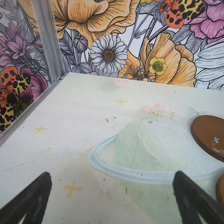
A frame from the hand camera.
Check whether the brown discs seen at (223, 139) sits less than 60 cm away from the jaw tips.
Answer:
yes
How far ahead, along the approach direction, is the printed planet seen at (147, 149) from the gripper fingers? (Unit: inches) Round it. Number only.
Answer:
4
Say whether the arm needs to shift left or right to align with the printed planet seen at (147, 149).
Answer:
right
